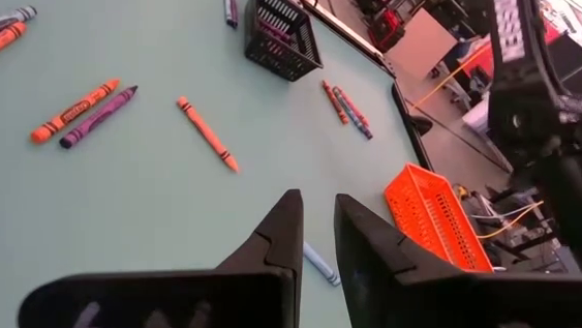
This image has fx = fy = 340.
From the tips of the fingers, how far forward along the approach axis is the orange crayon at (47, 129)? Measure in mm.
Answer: 118
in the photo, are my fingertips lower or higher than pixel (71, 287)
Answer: higher
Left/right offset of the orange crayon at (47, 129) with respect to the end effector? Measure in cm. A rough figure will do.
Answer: left by 18
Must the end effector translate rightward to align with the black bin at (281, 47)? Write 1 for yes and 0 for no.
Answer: 0
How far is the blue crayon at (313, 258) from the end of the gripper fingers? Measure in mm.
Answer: 212
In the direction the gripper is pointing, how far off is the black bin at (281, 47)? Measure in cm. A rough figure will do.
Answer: 37
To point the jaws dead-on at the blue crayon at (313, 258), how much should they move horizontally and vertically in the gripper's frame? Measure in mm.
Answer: right by 7; down by 143
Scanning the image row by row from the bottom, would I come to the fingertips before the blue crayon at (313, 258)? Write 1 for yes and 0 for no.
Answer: 0
